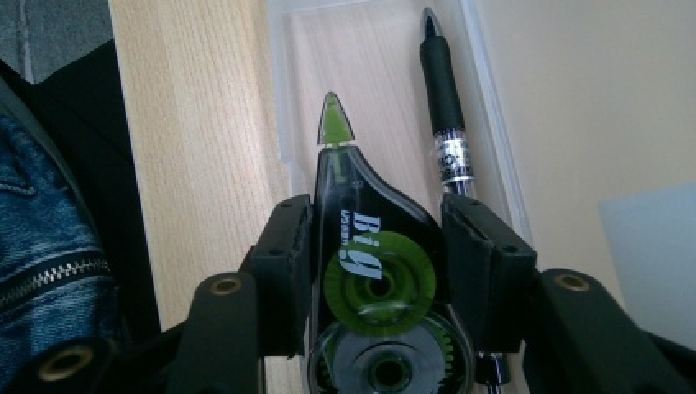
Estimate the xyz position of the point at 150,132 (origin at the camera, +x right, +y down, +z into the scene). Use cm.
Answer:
(-8.2, -2.7, 14.7)

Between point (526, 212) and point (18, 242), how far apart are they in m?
0.209

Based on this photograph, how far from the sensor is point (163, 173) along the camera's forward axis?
143 millimetres

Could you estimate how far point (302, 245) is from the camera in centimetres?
8.1

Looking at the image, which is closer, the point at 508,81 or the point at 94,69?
the point at 508,81

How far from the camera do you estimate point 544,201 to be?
0.437 ft

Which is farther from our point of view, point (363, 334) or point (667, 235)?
point (667, 235)

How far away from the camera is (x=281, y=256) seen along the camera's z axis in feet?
0.230

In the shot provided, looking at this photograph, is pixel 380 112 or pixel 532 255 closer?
pixel 532 255

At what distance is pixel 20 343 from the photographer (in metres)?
0.138

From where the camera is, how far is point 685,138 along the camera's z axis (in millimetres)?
135

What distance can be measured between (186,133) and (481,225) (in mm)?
121

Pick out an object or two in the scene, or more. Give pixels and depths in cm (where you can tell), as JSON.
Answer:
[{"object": "black pen", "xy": [444, 91], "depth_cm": 13.2}, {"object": "clear plastic case", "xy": [304, 81]}]

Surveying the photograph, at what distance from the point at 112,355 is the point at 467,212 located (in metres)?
0.077

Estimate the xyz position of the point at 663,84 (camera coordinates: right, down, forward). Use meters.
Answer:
(0.125, -0.044, 0.140)

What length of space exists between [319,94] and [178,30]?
0.234 feet

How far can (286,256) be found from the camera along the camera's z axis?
7.0cm

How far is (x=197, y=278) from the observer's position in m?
0.134
